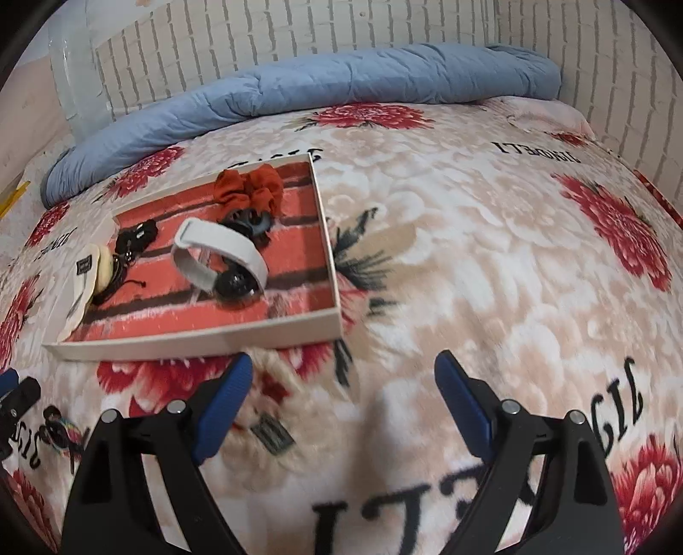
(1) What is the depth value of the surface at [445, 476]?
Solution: I'd say 107 mm.
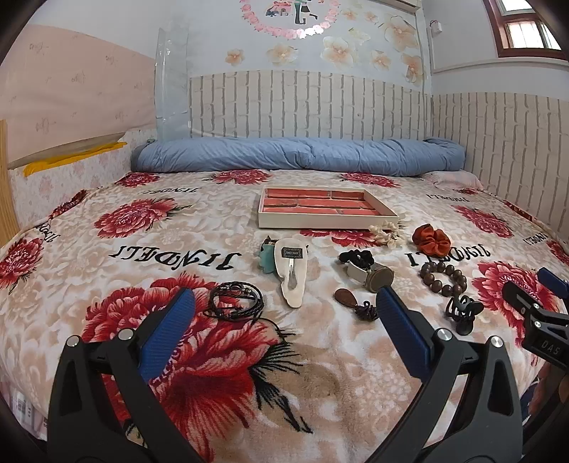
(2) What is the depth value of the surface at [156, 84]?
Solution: I'd say 1093 mm.
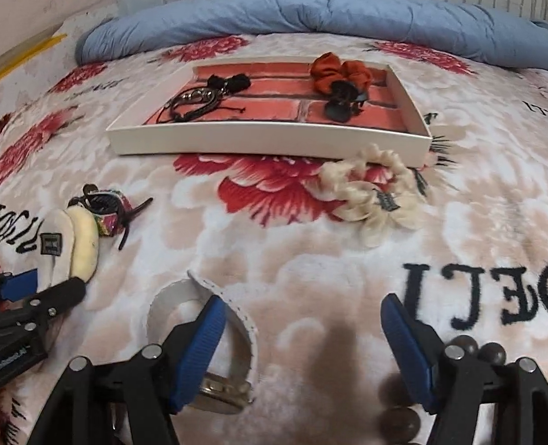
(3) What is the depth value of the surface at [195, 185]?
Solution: I'd say 228 mm.
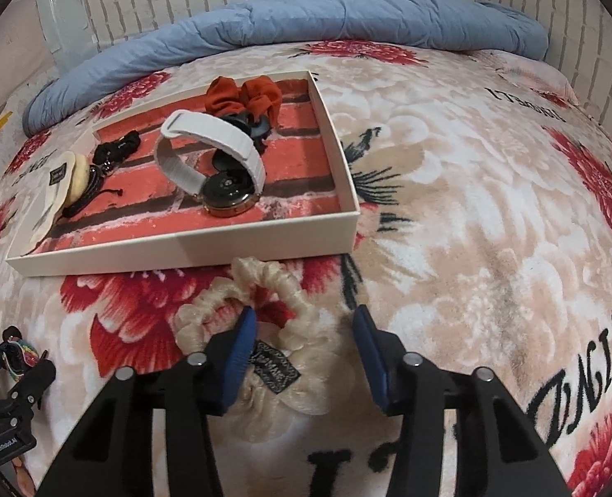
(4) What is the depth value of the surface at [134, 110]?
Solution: I'd say 246 mm.
